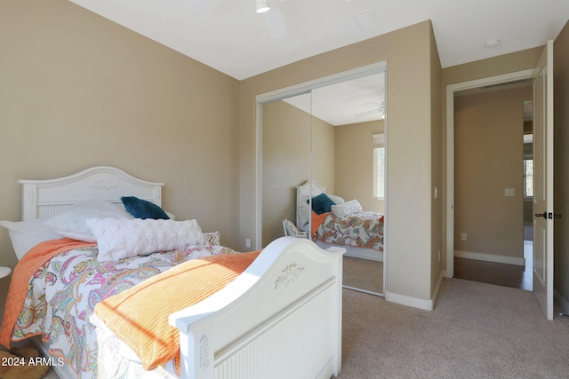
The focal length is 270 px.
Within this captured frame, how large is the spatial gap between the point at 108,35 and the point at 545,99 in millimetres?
3900

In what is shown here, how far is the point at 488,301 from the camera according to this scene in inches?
104

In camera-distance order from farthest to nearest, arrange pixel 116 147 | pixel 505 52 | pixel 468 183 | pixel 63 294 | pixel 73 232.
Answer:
pixel 468 183
pixel 505 52
pixel 116 147
pixel 73 232
pixel 63 294

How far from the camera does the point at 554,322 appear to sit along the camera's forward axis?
87.1 inches

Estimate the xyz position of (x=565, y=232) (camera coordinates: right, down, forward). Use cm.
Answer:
(256, 40, 244)

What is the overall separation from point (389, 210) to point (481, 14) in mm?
1895

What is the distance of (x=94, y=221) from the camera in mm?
1752

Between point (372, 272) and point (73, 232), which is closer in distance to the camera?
point (73, 232)

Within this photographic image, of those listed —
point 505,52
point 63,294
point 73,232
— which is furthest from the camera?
point 505,52

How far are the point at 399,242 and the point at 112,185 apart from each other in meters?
2.74

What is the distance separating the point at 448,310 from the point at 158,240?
2.55m

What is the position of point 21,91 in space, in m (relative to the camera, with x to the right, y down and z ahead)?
(-1.97, -0.73, 2.00)

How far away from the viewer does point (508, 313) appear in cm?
238

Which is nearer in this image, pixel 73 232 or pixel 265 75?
pixel 73 232

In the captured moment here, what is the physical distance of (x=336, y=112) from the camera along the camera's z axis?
3.18 metres

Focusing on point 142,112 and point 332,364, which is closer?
point 332,364

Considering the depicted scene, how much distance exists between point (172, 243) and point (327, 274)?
110 centimetres

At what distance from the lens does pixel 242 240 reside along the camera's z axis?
3809 mm

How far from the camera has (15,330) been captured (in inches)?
63.2

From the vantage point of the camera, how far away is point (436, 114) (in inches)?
108

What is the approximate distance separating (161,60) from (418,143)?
2.77 meters

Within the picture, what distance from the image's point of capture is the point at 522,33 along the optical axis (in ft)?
8.61

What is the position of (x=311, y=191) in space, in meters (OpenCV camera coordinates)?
(0.33, 0.02, 3.26)
